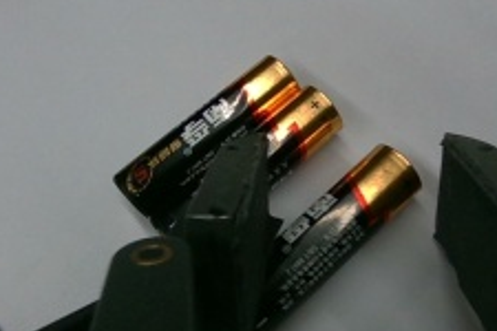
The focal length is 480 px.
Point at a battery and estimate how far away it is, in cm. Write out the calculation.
Position in the image: (328, 235)
Endpoints: (298, 216), (344, 264)
Span in pixels = √((344 - 298)² + (264 - 216)²) = 66 px
Real span ≈ 1.5 cm
Distance from the camera = focal length × real span / span in pixels = 480 × 1.5 / 66 = 10.9 cm
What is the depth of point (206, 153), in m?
0.115
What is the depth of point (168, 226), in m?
0.114
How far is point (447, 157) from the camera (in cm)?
9.0
